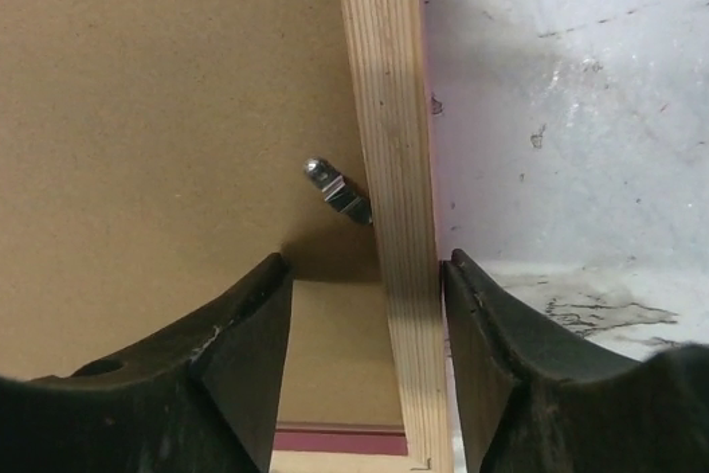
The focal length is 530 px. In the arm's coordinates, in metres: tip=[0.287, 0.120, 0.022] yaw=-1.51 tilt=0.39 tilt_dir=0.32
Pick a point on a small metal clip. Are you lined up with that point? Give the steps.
Small metal clip: at (341, 194)
Spot straight below the gripper: (376, 254)
Error right in the image ≈ -0.009 m
Error up in the image ≈ 0.021 m
Image right, in the arm's axes = (cos(yaw), sin(yaw)) = (cos(-1.51), sin(-1.51)) = (0.061, -0.998)
Image up, in the arm's axes = (-sin(yaw), cos(yaw)) = (0.998, 0.061)
Move = error right × image right + error up × image up = -0.009 × (0.061, -0.998) + 0.021 × (0.998, 0.061) = (0.020, 0.010) m
Target = tip + move = (0.287, 0.120) + (0.020, 0.010) = (0.307, 0.130) m
Length of the move = √(0.020² + 0.010²) = 0.022 m
Lined up (within 0.02 m)? 0.022 ≥ 0.02, so no
